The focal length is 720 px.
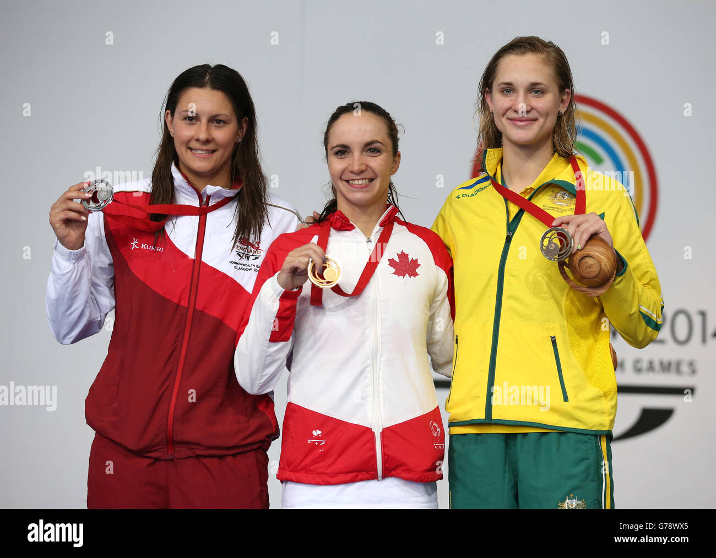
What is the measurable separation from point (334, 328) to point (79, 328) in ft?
2.46

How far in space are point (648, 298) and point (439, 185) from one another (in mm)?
1899

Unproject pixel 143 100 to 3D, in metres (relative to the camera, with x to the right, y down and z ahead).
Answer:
(-1.07, -0.89, 3.58)

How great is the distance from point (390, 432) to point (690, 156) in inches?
107

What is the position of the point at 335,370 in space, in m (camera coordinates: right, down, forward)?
(-0.06, 0.23, 1.84)

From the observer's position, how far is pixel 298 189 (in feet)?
11.8

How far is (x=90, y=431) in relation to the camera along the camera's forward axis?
359 centimetres

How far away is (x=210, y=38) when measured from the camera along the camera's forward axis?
356 centimetres

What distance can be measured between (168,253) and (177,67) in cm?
186

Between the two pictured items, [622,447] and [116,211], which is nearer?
[116,211]

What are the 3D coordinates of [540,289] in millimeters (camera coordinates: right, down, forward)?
(473, 26, 1856)

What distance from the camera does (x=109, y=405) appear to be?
196 cm

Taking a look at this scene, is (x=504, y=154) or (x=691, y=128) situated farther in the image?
(x=691, y=128)

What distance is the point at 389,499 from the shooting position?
1.77 m

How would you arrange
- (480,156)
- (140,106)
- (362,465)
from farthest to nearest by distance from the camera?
(140,106), (480,156), (362,465)

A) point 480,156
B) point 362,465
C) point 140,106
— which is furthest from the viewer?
point 140,106

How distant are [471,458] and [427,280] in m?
0.48

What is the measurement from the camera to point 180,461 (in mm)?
1936

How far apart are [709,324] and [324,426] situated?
2.66 m

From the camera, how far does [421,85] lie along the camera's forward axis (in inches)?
143

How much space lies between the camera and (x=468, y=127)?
3.65m

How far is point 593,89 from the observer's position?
370 cm

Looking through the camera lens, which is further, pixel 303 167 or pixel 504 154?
pixel 303 167
